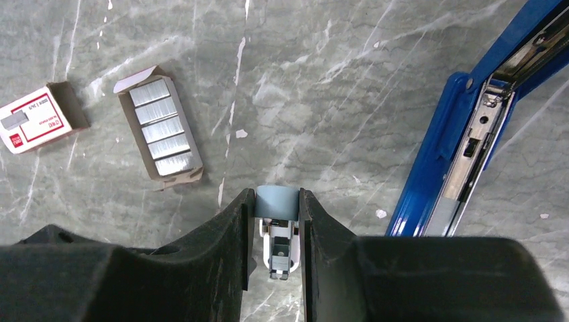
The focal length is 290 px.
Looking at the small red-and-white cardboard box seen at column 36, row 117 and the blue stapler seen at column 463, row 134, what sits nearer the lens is the blue stapler.
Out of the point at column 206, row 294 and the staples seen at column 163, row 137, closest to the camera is the point at column 206, row 294.
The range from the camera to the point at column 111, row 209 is 9.9 inches.
